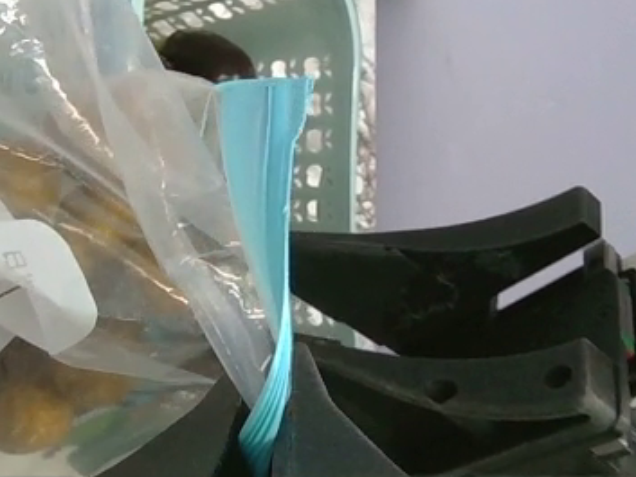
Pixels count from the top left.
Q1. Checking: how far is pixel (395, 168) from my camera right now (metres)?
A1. Looks like 0.883 m.

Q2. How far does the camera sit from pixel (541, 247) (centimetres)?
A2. It's roughly 23.3 cm from the lens.

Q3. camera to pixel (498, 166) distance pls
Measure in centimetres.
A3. About 82.0 cm from the camera.

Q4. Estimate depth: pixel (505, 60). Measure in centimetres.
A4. It's roughly 81.1 cm from the lens.

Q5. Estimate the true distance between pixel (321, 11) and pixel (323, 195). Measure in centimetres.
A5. It comes to 10.9 cm.

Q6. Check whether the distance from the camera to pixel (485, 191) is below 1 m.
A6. yes

